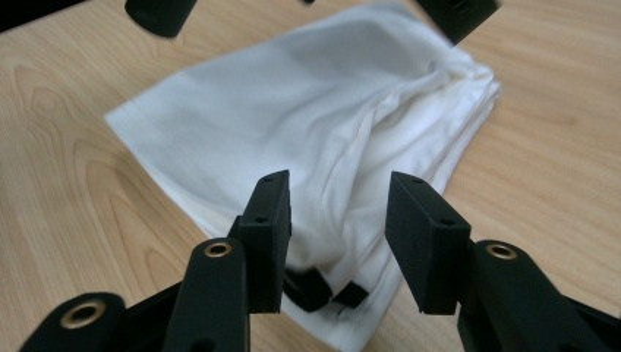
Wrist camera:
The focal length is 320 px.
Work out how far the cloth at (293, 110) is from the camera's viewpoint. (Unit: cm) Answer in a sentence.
From the viewpoint of this photo, the cloth at (293, 110) is 20.3 cm away.
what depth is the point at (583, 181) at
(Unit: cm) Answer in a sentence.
The camera sees the point at (583, 181) at a depth of 16.2 cm.
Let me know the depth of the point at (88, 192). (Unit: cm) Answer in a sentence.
The depth of the point at (88, 192) is 18.9 cm.
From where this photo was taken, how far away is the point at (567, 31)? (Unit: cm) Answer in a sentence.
The camera is separated from the point at (567, 31) by 24.6 cm.
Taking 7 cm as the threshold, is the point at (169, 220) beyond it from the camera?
yes
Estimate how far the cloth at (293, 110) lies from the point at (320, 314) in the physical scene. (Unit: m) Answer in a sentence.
The Euclidean distance from the point at (320, 314) to the cloth at (293, 110) measures 0.123 m.
